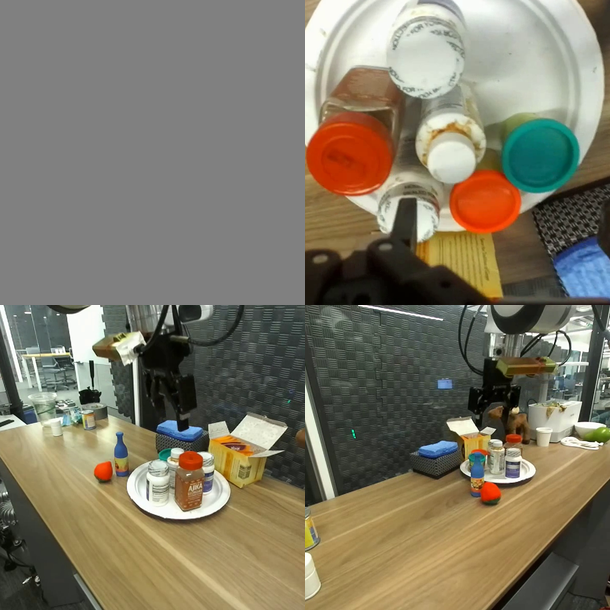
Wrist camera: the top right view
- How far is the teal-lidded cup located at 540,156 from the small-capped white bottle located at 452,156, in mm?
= 77
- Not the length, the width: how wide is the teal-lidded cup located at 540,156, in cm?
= 5.0
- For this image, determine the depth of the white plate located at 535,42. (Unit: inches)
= 10.3
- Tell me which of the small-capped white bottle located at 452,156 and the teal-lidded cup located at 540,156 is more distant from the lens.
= teal-lidded cup
